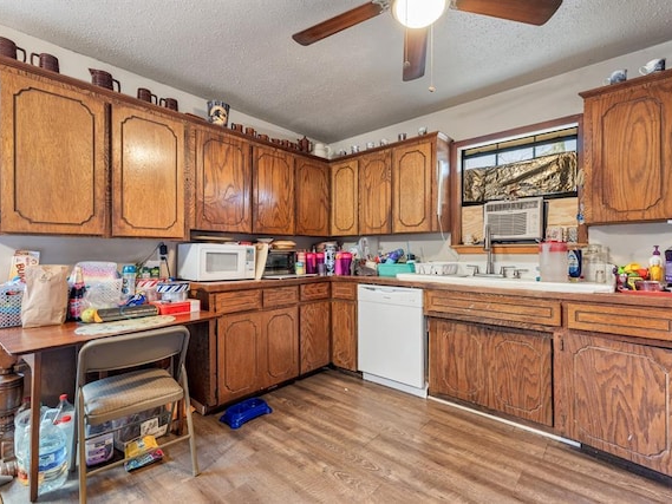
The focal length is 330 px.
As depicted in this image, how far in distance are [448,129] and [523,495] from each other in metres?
2.75

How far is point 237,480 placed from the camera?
1637 mm

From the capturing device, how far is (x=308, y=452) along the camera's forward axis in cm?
185

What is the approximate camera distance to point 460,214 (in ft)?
9.69

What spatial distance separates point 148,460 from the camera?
176 centimetres

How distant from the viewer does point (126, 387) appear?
5.41ft

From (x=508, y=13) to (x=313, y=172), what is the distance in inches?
89.4

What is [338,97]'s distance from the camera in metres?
2.80

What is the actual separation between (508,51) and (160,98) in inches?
99.1

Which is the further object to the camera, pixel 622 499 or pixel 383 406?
pixel 383 406

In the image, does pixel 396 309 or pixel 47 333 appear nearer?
pixel 47 333

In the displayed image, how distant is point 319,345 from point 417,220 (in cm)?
144

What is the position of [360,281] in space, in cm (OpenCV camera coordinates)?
(22, 26, 286)

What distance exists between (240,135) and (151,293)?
1418 millimetres

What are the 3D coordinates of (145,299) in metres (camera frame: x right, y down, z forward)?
(-1.23, 0.31, 2.15)

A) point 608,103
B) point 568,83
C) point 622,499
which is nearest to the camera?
point 622,499

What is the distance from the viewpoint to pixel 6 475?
167cm

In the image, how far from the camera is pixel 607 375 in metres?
1.71

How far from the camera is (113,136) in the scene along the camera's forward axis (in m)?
2.10

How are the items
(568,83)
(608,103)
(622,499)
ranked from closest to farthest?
(622,499) → (608,103) → (568,83)

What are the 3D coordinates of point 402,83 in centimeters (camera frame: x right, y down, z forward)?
(52, -132, 255)

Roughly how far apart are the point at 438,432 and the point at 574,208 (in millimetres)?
1873

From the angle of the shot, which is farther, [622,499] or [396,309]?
[396,309]
